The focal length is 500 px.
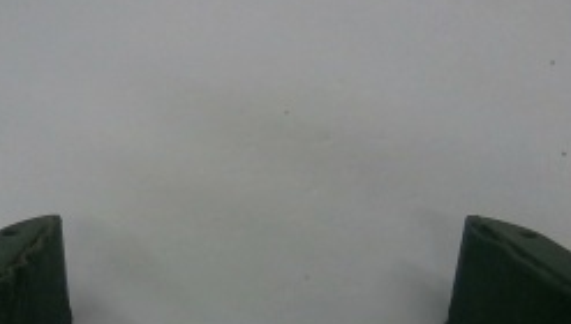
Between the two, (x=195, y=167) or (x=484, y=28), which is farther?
(x=484, y=28)

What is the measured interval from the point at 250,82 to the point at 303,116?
0.017m

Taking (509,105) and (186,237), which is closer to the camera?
(186,237)

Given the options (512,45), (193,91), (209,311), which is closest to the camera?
(209,311)

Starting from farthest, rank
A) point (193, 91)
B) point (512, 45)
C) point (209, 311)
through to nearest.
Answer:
1. point (512, 45)
2. point (193, 91)
3. point (209, 311)

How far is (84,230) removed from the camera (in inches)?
4.26

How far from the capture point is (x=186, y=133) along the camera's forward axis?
126mm

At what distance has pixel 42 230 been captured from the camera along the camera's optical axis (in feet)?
0.253

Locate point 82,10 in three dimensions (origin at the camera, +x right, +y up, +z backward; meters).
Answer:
(-0.060, 0.045, -0.144)

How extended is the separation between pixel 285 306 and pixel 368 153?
0.045 meters

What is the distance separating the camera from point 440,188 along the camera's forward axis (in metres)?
0.126

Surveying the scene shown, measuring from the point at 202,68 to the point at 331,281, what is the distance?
0.219 feet

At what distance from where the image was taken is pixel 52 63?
0.435 ft

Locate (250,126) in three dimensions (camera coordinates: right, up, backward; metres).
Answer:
(-0.009, 0.009, -0.129)

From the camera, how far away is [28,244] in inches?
2.85

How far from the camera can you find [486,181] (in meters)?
0.128

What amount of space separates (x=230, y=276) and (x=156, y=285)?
16 millimetres

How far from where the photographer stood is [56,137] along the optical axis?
120mm

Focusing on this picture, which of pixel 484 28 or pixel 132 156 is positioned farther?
pixel 484 28

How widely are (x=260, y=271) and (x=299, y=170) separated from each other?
28 millimetres

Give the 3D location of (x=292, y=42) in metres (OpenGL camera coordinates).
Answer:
(0.001, 0.033, -0.146)

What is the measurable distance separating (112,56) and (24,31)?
0.028m

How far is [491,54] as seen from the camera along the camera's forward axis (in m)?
0.151
